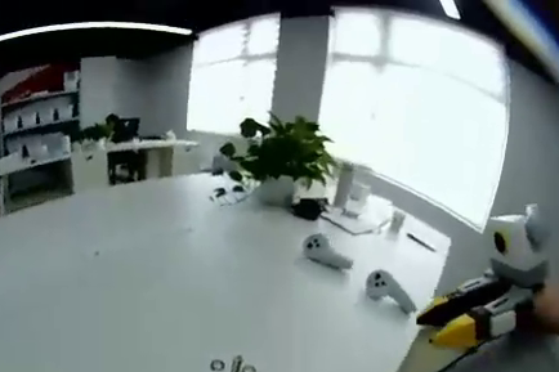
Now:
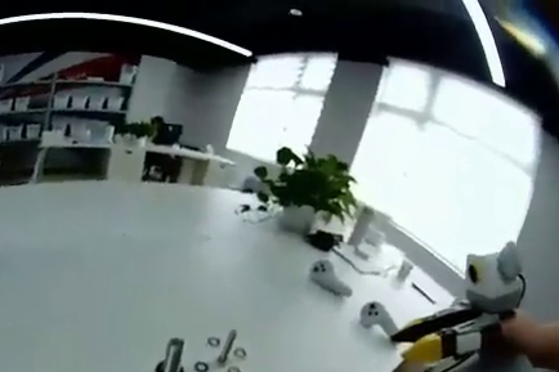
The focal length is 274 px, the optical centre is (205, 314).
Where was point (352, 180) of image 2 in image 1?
[326, 140]
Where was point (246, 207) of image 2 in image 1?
[221, 191]
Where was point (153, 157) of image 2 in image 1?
[116, 157]
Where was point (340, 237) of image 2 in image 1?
[325, 200]
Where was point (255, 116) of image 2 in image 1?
[210, 92]
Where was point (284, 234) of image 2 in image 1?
[265, 210]
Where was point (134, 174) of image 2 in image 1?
[100, 179]
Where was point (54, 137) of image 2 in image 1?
[12, 161]
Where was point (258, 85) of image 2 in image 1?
[205, 61]
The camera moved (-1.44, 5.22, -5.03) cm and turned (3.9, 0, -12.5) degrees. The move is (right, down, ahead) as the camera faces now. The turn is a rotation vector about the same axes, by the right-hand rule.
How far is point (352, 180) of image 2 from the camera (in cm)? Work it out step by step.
Match in image 1: (326, 140)
Lens distortion: too large to triangulate
Depth ≈ 86.1 cm
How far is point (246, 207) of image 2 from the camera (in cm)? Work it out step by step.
Match in image 1: (221, 191)
Lens distortion: too large to triangulate
Depth ≈ 91.0 cm
